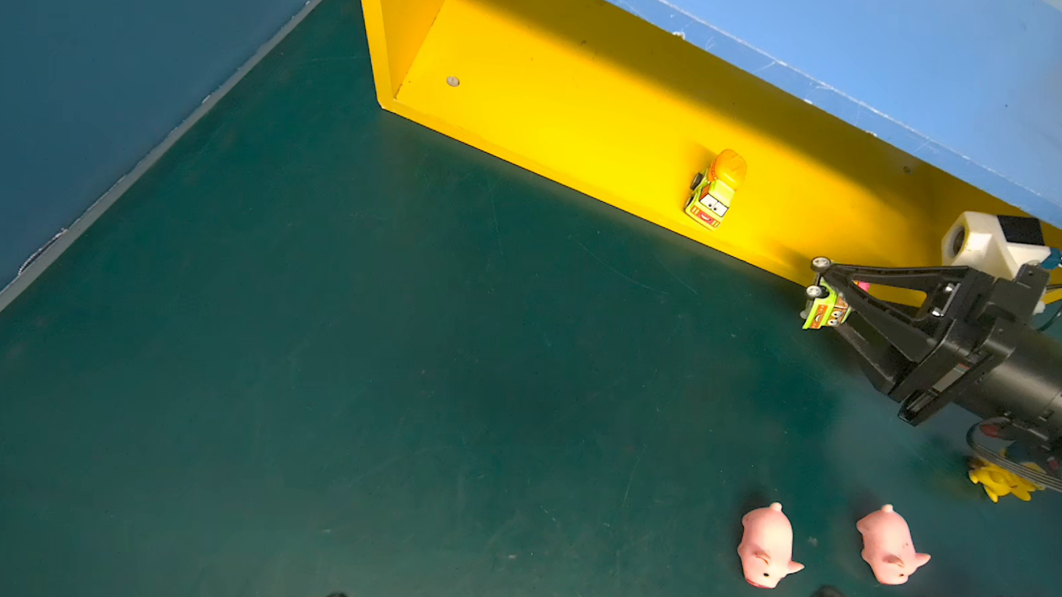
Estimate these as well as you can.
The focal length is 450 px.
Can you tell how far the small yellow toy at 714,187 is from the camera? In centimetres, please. Its depth is about 33.0 cm.
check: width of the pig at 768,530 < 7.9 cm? yep
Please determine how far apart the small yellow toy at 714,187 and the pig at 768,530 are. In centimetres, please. About 22.1 cm apart.
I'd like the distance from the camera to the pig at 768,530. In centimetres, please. That's 28.6 cm.
